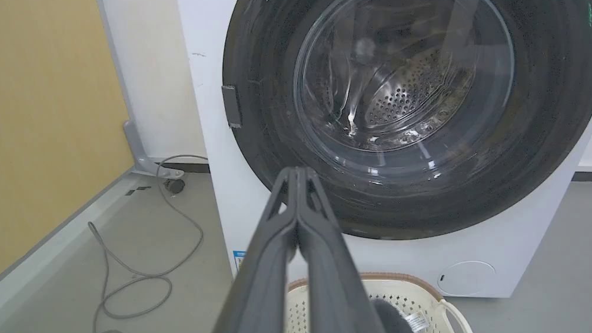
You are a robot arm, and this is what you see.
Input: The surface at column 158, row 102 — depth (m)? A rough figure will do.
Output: 1.06
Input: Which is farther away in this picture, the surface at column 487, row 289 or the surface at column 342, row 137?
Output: surface at column 487, row 289
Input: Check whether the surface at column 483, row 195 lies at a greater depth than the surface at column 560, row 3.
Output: yes
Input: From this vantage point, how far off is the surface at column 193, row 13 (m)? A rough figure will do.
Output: 0.39
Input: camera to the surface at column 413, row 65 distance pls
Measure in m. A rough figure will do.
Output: 0.42
